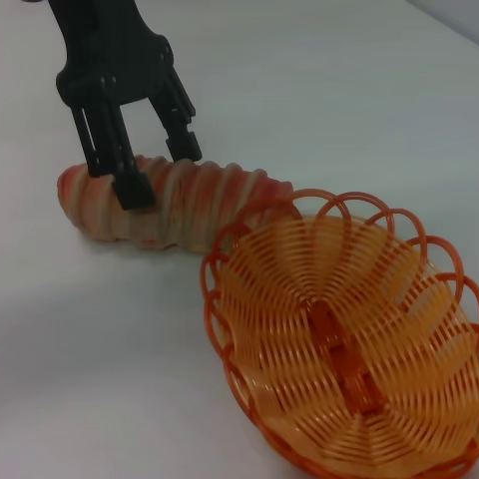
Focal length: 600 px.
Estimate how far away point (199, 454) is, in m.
0.268
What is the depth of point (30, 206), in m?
0.411
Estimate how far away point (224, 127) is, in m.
0.494
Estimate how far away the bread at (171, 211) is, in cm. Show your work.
Real size ≈ 5.3 cm
Edge pixels: (168, 247), (176, 163)
Size in the image = √((176 - 168)² + (247 - 163)²) = 84 px
Depth = focal length · real size / size in the image = 600 · 5.3 / 84 = 37.9 cm
